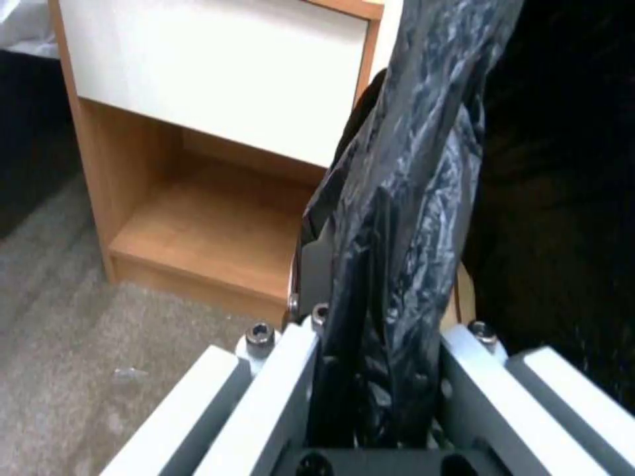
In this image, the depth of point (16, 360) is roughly 46.8 cm.
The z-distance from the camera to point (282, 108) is 38.9 cm.
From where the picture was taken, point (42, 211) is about 65.7 cm away.
